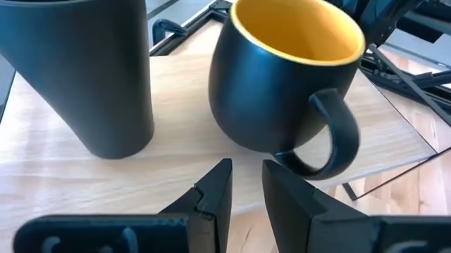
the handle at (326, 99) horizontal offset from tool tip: 37 mm to the right
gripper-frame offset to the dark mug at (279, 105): 17 mm to the right, 26 mm up, 19 mm forward
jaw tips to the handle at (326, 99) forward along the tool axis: 9 mm
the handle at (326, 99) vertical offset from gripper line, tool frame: 32 mm up
